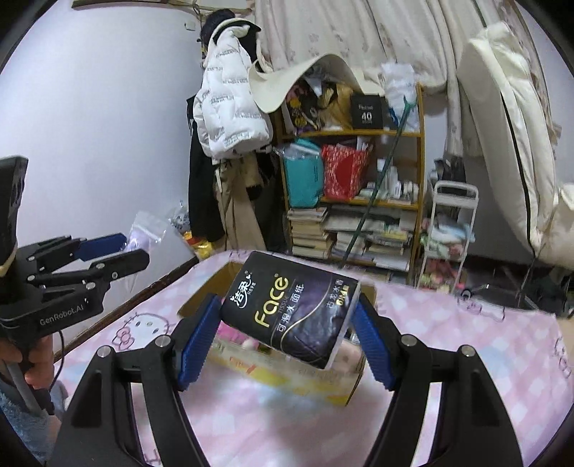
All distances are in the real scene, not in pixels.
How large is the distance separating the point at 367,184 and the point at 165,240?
1188 mm

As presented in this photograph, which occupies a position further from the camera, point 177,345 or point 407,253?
point 407,253

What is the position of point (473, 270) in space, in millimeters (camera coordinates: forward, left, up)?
(968, -1137, -191)

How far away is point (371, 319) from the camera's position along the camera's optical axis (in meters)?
0.086

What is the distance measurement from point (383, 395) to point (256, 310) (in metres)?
0.268

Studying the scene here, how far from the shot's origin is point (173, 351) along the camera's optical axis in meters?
0.068

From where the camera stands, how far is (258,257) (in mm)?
120

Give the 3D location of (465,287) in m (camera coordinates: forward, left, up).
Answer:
(0.861, -0.947, -0.260)

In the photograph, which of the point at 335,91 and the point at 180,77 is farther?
the point at 180,77

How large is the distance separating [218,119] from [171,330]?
2.489ft

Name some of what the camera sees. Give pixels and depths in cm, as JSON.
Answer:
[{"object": "black tissue pack", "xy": [291, 308], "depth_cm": 10.0}]

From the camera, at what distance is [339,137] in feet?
3.082

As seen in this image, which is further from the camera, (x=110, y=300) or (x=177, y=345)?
(x=110, y=300)

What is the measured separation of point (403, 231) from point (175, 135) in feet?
4.500

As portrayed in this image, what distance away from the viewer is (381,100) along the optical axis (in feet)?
2.538

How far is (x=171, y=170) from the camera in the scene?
1133 mm

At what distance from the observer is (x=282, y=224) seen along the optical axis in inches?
49.19

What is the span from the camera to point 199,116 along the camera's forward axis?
82.7cm
